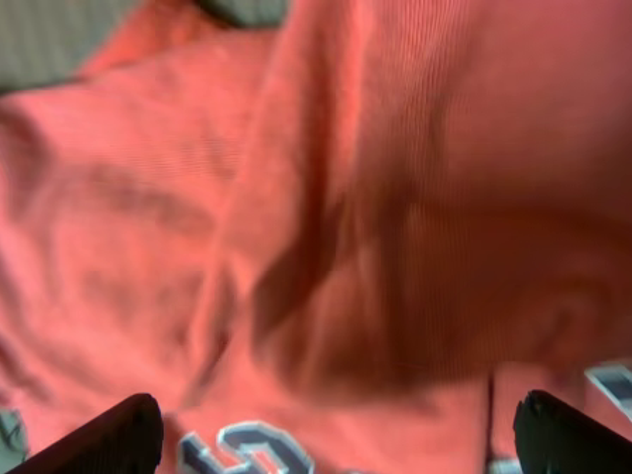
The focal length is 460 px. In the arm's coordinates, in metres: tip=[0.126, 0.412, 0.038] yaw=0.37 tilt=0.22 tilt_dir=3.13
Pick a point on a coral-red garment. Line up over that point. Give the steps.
Coral-red garment: at (378, 199)
Spot straight below the gripper: (347, 377)
Offset right in the picture ≈ 0.006 m
Offset up in the picture ≈ 0.042 m
Picture right, in the arm's axes = (cos(yaw), sin(yaw)) = (cos(0.37), sin(0.37)) = (0.932, 0.362)
Picture up, in the arm's axes = (-sin(yaw), cos(yaw)) = (-0.362, 0.932)
Move = offset right · picture right + offset up · picture up = 0.006 · (0.932, 0.362) + 0.042 · (-0.362, 0.932) = (-0.010, 0.041) m
Target = tip + move = (0.126, 0.412) + (-0.010, 0.041) = (0.116, 0.453) m
Distance to move = √((-0.010)² + 0.041²) = 0.042 m
Lined up before the move (within 0.02 m)? 0.042 ≥ 0.02, so no
